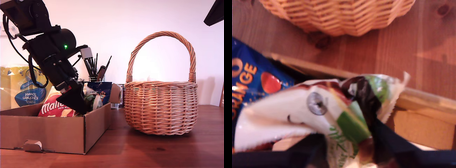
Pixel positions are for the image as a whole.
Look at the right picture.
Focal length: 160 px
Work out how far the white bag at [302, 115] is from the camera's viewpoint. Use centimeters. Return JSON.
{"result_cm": 8.8}
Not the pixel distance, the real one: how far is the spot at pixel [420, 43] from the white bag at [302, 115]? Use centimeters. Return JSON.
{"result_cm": 16.3}
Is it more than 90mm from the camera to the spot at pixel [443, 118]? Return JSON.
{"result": true}
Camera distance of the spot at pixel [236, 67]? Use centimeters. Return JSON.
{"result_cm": 10.8}
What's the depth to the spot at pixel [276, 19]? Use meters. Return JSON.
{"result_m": 0.221}
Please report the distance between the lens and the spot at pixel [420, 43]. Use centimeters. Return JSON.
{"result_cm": 18.7}
